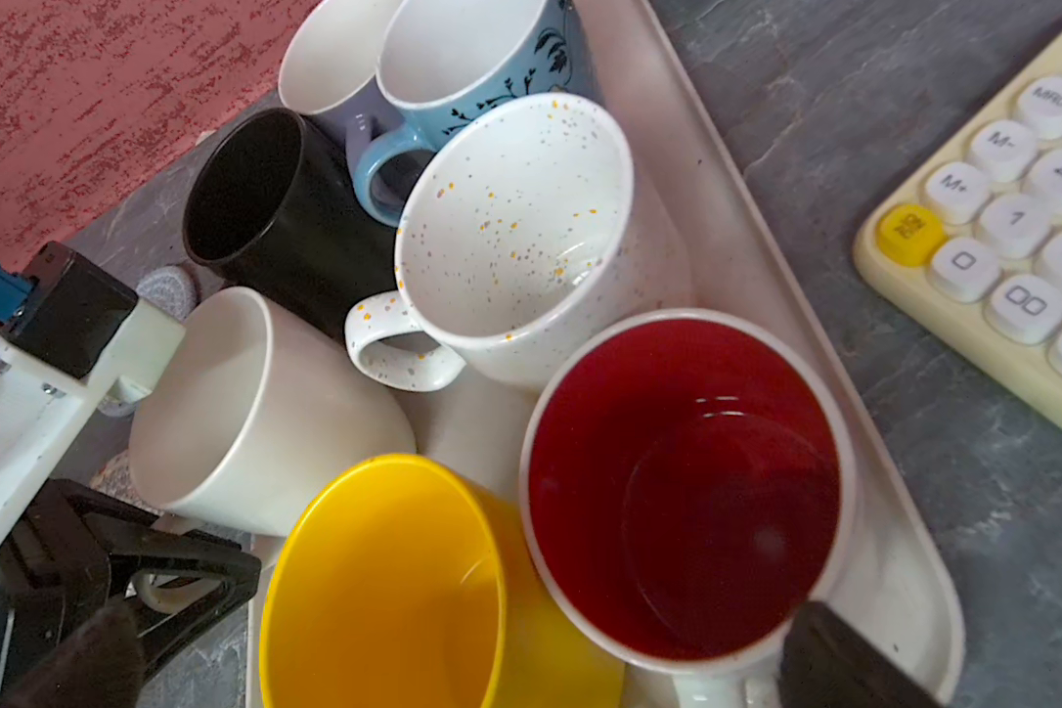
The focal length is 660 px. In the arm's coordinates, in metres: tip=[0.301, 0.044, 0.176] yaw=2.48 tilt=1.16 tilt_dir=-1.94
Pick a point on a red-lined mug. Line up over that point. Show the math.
Red-lined mug: pixel (687, 454)
Going straight down, the gripper lands at: (728, 706)
Gap right in the image ~ 0.006 m, ignoring height (the point only appears left of the landing spot because of the viewpoint)
Gap up in the image ~ 0.072 m
Image right, in the arm's axes = (cos(yaw), sin(yaw)) = (cos(2.48), sin(2.48)) = (-0.789, 0.614)
Image up, in the arm's axes = (-sin(yaw), cos(yaw)) = (-0.614, -0.789)
Move = gap right * image right + gap up * image up = 0.006 * (-0.789, 0.614) + 0.072 * (-0.614, -0.789) = (-0.049, -0.053) m
Target = tip + move = (0.301, 0.044) + (-0.049, -0.053) = (0.252, -0.009) m
Length of the move = sqrt((-0.049)**2 + (-0.053)**2) = 0.072 m
Lined up to begin with (within 0.02 m)? 0.072 >= 0.02, so no
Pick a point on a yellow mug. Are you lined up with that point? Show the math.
Yellow mug: pixel (407, 609)
Going straight down, the gripper lands at: (728, 706)
Gap right in the image ~ -0.099 m
Gap up in the image ~ 0.031 m
Image right, in the arm's axes = (cos(yaw), sin(yaw)) = (cos(2.48), sin(2.48)) = (-0.789, 0.614)
Image up, in the arm's axes = (-sin(yaw), cos(yaw)) = (-0.614, -0.789)
Move = gap right * image right + gap up * image up = -0.099 * (-0.789, 0.614) + 0.031 * (-0.614, -0.789) = (0.059, -0.085) m
Target = tip + move = (0.301, 0.044) + (0.059, -0.085) = (0.360, -0.041) m
Length of the move = sqrt(0.059**2 + (-0.085)**2) = 0.103 m
Lined up (within 0.02 m)? 0.103 >= 0.02, so no
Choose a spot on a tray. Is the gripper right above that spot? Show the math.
Tray: pixel (472, 418)
Going straight down, the gripper lands at: (728, 706)
Gap right in the image ~ -0.088 m
Gap up in the image ~ 0.110 m
Image right, in the arm's axes = (cos(yaw), sin(yaw)) = (cos(2.48), sin(2.48)) = (-0.789, 0.614)
Image up, in the arm's axes = (-sin(yaw), cos(yaw)) = (-0.614, -0.789)
Move = gap right * image right + gap up * image up = -0.088 * (-0.789, 0.614) + 0.110 * (-0.614, -0.789) = (0.002, -0.141) m
Target = tip + move = (0.301, 0.044) + (0.002, -0.141) = (0.303, -0.097) m
Length of the move = sqrt(0.002**2 + (-0.141)**2) = 0.141 m
Lined up (within 0.02 m)? 0.141 >= 0.02, so no
